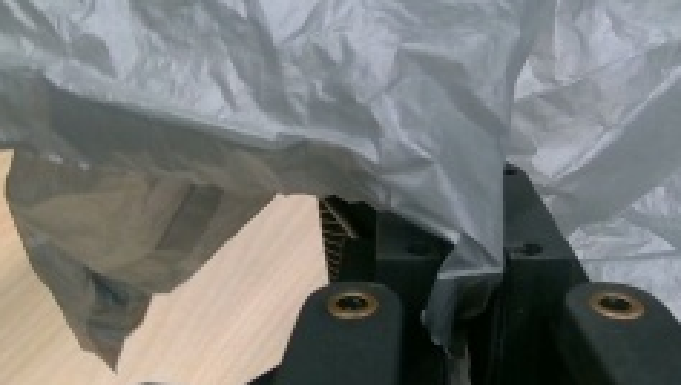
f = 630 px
Give the 3D distance separating point x=466, y=234 and point x=139, y=122.
A. 4.9 cm
B. 8.5 cm
A
Please report the distance between the lens and point x=139, y=122.
A. 9.2 cm
B. 5.8 cm
C. 23.5 cm
D. 14.7 cm
A
How far does the camera sit from point x=466, y=234?
A. 4.7 cm
B. 8.2 cm
B
Could you estimate how much farther point x=423, y=21 is from the camera than point x=306, y=357?
A. 4.9 cm
B. 2.9 cm
B
Depth of point x=127, y=81 from the viewer?
A. 5.0 cm
B. 9.2 cm
B
How much distance separates the camera from point x=512, y=374?
A. 7.9 cm
B. 14.6 cm
C. 49.8 cm
D. 27.0 cm
A
